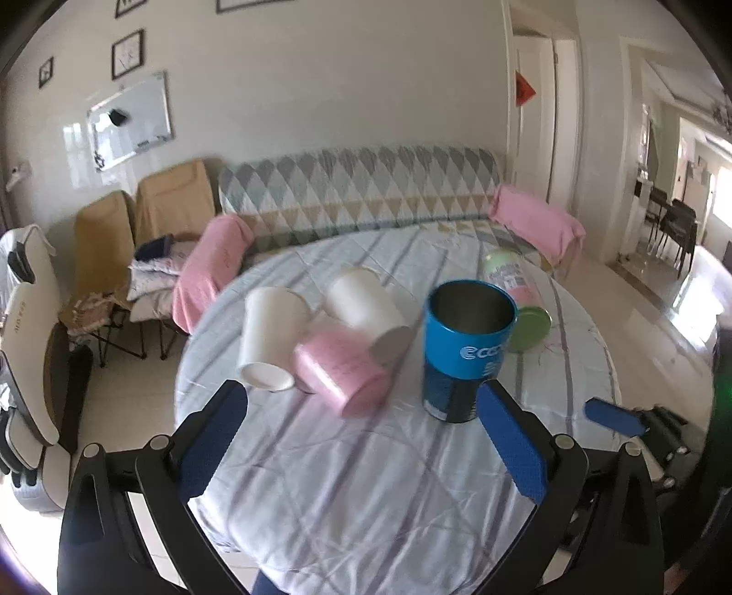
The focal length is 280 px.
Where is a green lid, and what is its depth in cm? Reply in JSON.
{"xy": [532, 327], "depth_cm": 25.3}
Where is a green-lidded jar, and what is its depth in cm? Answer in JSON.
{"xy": [504, 267], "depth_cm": 30.4}
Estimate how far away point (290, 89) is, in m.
1.102
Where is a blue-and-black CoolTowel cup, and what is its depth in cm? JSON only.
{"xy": [471, 316], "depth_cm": 20.5}
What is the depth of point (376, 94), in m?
1.212
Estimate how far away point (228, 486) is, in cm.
17.5
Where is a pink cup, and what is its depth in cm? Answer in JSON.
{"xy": [334, 362], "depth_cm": 21.8}
